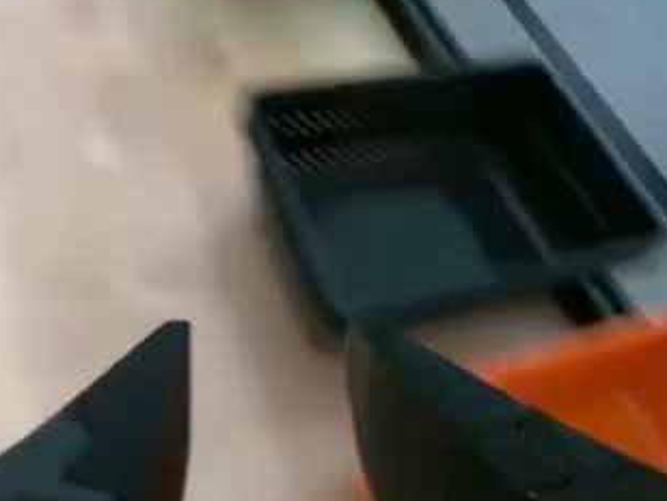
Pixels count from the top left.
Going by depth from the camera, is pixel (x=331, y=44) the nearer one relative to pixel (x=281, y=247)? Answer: nope
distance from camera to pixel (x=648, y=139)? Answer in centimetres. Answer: 172.1 cm
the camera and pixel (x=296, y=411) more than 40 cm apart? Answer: nope
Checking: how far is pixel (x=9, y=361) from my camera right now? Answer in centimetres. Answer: 25.8 cm
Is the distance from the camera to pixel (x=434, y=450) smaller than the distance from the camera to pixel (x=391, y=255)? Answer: yep
